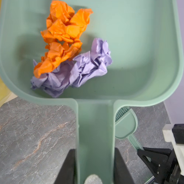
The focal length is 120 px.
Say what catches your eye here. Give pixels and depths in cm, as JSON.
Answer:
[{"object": "raised dustpan", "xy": [141, 34], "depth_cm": 12.6}]

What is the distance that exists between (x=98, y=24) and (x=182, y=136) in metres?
0.271

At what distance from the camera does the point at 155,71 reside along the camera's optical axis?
0.121 m

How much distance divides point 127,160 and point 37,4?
0.524 metres

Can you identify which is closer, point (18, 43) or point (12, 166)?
point (18, 43)

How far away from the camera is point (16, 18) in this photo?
10.4 centimetres

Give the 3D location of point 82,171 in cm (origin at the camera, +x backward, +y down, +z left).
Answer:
(-7.9, 4.6, 0.6)

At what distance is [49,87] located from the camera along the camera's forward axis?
107 millimetres

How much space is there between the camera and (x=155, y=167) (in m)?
0.327

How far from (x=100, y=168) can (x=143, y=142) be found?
20.64 inches

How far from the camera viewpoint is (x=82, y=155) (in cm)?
8.0

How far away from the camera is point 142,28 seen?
12.6 cm

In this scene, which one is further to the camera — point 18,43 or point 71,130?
point 71,130

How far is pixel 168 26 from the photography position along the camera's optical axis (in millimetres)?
114

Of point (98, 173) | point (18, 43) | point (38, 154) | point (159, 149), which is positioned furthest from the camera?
point (38, 154)

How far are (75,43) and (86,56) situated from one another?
16 mm

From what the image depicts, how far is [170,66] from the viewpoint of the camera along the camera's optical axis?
0.106m

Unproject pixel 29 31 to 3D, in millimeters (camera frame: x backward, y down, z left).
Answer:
(-114, -54, 59)
